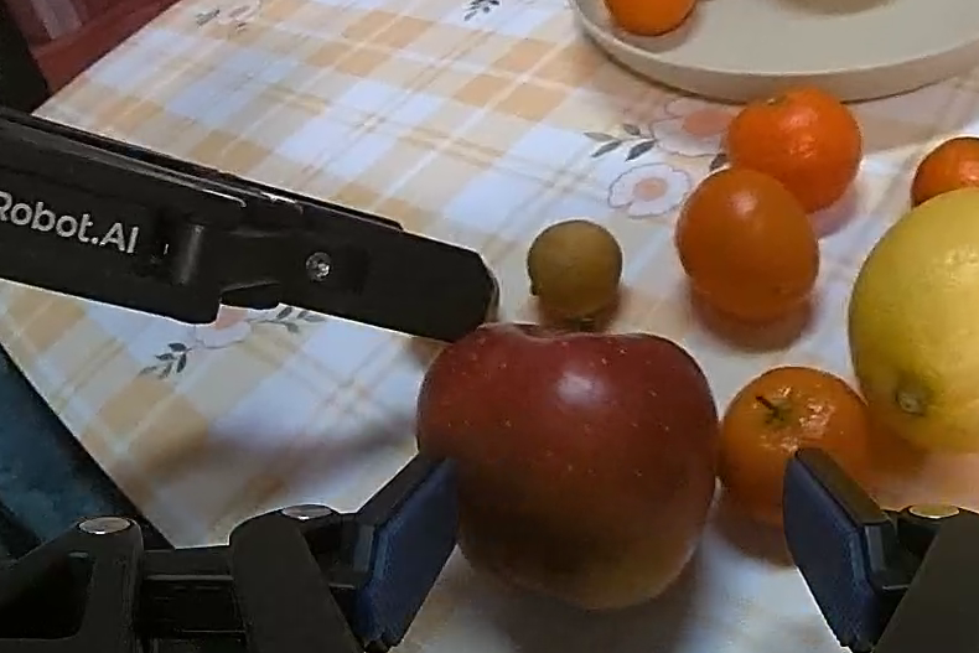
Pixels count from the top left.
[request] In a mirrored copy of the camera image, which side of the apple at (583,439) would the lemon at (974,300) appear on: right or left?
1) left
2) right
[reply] 1
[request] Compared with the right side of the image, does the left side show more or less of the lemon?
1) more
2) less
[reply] 2
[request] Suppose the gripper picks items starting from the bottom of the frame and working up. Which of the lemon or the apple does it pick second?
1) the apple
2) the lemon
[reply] 2
